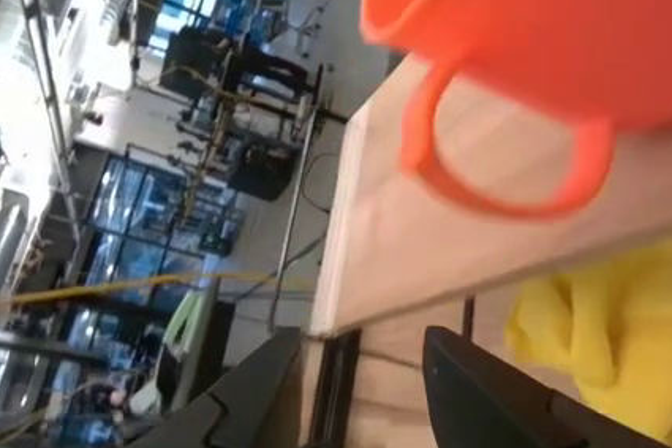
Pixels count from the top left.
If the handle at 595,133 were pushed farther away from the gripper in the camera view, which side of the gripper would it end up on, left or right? right
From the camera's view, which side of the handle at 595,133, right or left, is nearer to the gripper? left
